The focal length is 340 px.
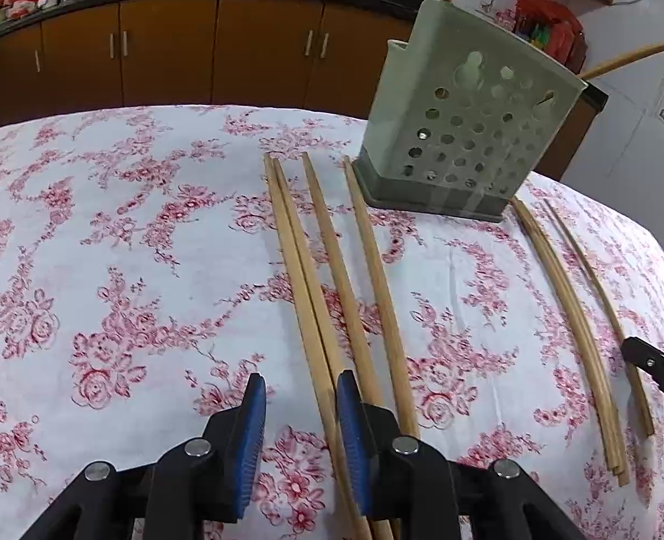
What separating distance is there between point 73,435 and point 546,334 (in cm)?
26.0

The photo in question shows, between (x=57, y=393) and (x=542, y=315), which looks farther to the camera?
(x=542, y=315)

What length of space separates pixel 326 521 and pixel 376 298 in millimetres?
108

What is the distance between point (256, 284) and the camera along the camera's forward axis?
0.526 ft

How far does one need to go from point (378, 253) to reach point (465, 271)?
0.203ft

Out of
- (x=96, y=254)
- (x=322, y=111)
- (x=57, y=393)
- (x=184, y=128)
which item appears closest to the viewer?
(x=57, y=393)

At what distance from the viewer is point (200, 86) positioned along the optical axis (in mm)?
1121

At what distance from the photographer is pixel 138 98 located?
1.085m

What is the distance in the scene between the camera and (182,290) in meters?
0.147

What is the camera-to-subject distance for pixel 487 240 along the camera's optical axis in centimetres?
23.7

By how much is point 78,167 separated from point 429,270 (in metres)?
0.257

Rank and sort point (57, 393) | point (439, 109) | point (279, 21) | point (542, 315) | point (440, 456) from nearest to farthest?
point (440, 456)
point (57, 393)
point (439, 109)
point (542, 315)
point (279, 21)

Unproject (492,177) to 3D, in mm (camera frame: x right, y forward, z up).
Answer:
(119, 224, 69)

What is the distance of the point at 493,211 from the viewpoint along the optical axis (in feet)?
0.833

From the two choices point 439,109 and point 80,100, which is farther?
point 80,100

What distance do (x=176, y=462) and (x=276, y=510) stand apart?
0.179ft

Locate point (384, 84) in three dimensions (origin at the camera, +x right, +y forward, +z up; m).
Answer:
(0.036, 0.194, 0.120)

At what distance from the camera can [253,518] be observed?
9.1 cm

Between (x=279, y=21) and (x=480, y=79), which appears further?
(x=279, y=21)

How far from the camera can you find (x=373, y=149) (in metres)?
0.219

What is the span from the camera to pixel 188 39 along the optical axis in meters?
0.955

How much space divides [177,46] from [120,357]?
131.2 cm

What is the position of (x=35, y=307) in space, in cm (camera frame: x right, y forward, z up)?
(-14.4, 11.8, -1.5)
